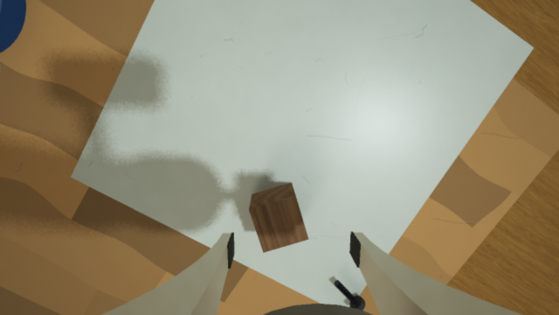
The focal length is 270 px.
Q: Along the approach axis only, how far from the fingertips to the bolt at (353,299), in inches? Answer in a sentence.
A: Along the tool axis, the bolt at (353,299) sits beyond the tool tip by 2.8 in.
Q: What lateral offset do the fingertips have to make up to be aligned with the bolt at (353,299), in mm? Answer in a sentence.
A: Measured left/right from the fingertips, the bolt at (353,299) sits 62 mm right.
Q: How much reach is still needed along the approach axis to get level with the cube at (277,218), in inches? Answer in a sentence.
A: The approach-axis offset between the TCP and the cube at (277,218) is 1.6 in.
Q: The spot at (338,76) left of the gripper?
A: No
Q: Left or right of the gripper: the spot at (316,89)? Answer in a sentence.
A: Aligning the TCP with the spot at (316,89) requires a shift to the right.
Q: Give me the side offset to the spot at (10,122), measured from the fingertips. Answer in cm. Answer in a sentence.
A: The side-to-side move that centers the gripper on the spot at (10,122) is 22.5 cm left.
